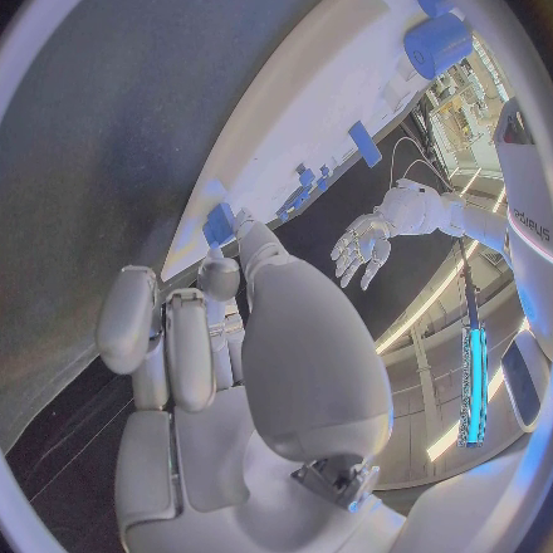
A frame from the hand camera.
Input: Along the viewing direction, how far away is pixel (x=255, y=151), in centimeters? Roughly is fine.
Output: I'd say 8 cm.
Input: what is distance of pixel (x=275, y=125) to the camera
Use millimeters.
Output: Close to 67 mm.
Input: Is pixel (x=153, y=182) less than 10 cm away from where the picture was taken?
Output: yes
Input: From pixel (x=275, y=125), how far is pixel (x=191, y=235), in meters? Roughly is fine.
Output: Best guess: 0.10 m.
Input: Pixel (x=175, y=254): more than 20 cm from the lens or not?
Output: no
